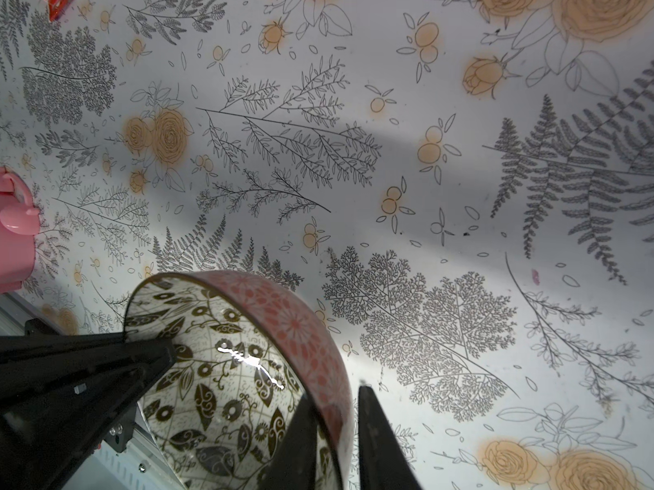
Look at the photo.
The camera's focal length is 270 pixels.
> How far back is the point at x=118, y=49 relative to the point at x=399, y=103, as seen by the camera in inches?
3.4 inches
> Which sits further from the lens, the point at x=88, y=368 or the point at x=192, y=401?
the point at x=192, y=401
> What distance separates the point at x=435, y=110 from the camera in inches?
6.3 inches
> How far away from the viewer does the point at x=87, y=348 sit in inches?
4.9 inches
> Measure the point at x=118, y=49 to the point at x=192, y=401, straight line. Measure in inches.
11.3 inches
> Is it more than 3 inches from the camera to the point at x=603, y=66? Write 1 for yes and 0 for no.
1
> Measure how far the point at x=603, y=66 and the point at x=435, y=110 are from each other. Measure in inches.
3.0 inches
